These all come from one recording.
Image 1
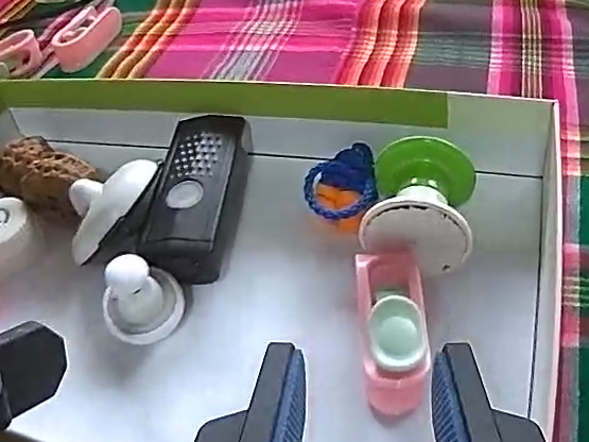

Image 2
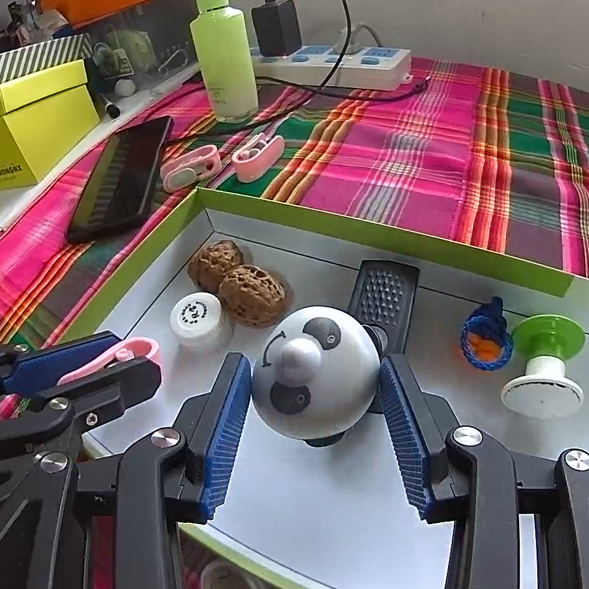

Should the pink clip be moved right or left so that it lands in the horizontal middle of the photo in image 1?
left
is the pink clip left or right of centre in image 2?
left
